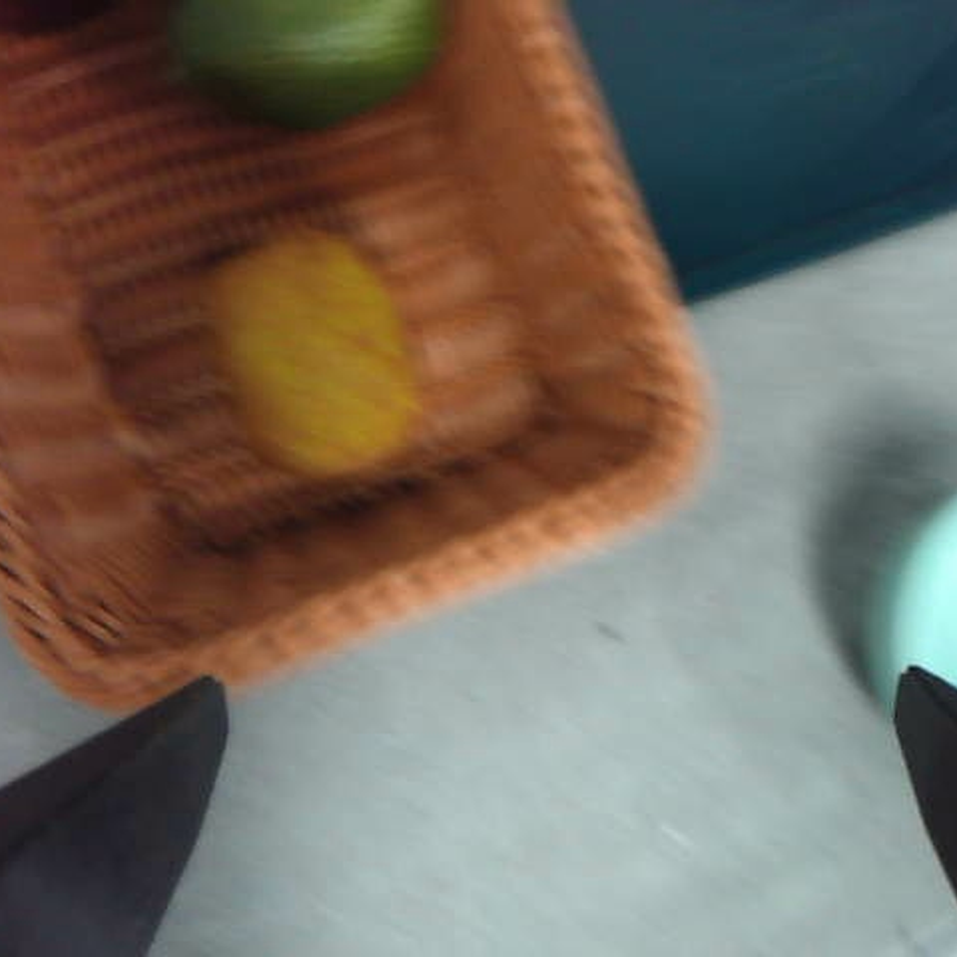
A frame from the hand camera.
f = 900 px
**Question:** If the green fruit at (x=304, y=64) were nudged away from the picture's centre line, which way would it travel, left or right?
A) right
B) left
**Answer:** B)

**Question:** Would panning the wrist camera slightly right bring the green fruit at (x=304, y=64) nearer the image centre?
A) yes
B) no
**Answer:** B)

